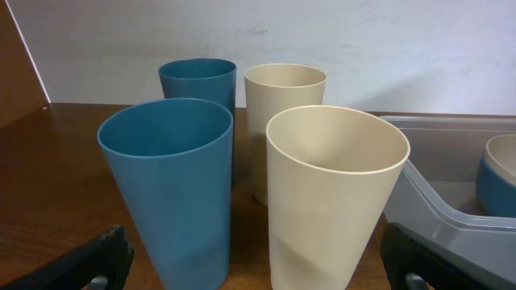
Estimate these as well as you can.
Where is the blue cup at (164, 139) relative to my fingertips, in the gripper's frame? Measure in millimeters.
82 millimeters left; 24 millimeters down; 137 millimeters forward
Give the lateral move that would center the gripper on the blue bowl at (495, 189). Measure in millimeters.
278 millimeters right
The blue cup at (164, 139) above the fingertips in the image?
Yes
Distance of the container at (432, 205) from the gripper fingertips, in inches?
7.8 inches
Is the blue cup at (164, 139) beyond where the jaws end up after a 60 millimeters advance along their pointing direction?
Yes
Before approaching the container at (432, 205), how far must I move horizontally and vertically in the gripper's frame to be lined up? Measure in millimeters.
150 millimeters right; 71 millimeters down
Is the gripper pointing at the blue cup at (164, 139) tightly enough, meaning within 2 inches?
No
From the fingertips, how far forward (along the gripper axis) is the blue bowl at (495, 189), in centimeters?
18.0 centimeters
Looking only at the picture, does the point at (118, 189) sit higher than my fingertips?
Yes
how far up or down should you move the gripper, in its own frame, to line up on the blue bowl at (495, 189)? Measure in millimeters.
108 millimeters down
